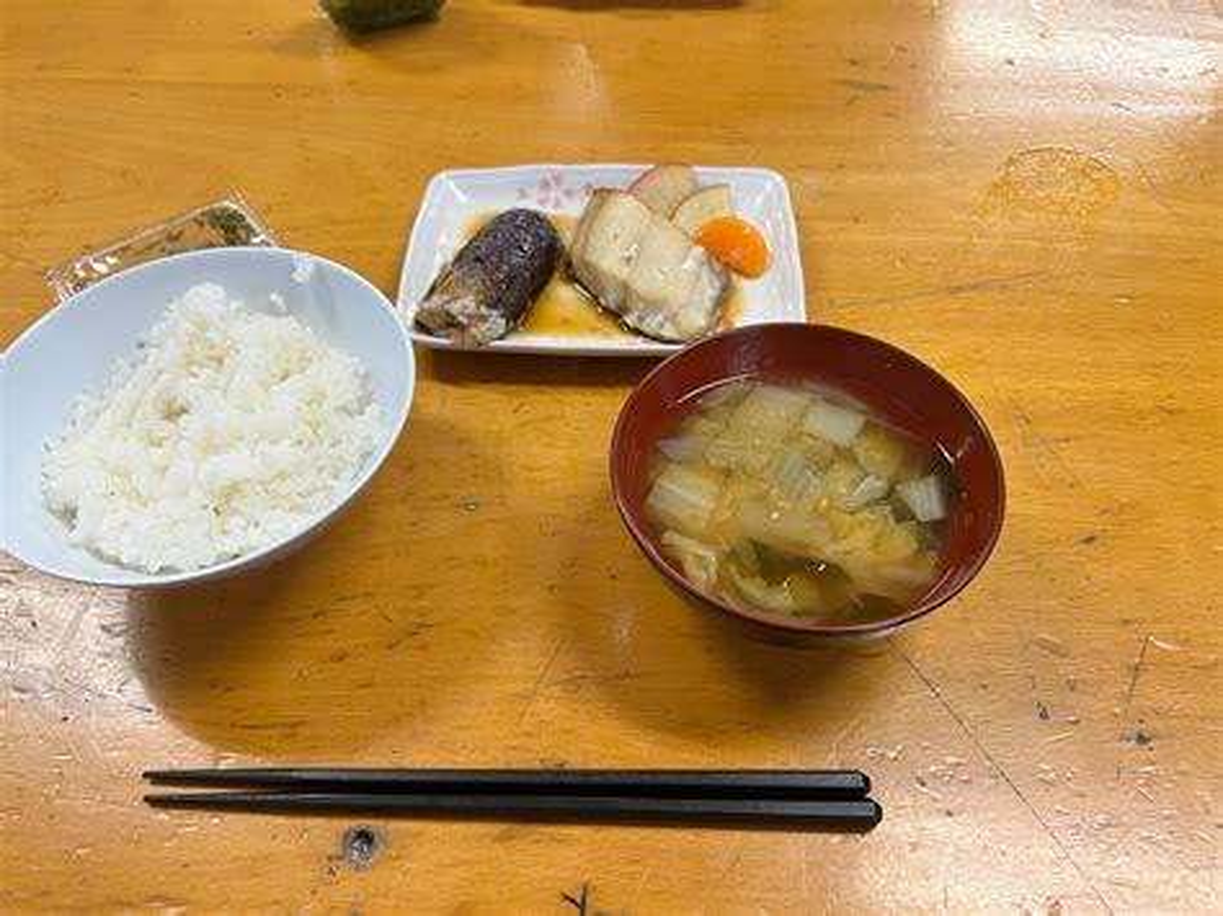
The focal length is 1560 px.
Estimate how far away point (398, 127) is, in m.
0.692
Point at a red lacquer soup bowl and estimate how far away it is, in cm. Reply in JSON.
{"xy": [850, 378], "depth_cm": 51.7}
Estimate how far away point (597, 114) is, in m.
0.705
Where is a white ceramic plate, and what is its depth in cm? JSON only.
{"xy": [568, 197], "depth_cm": 64.7}
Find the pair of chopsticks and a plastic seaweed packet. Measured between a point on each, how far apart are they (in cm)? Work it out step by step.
Pair of chopsticks: at (543, 796), depth ≈ 46.2 cm
Plastic seaweed packet: at (163, 243), depth ≈ 59.7 cm
Offset across the image ≈ 23.7 cm
Depth offset = 59.7 - 46.2 = 13.5 cm
Total distance = √(offset across the image² + depth offset²) = √(23.7² + 13.5²) = 27.3 cm
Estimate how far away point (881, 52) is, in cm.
74.1
